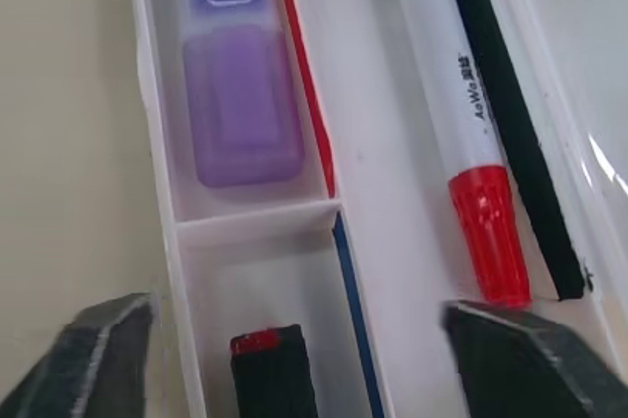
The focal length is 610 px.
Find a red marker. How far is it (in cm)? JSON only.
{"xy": [445, 65], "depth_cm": 15.1}
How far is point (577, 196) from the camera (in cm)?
14.8
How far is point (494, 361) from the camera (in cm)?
8.7
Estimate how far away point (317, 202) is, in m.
0.14
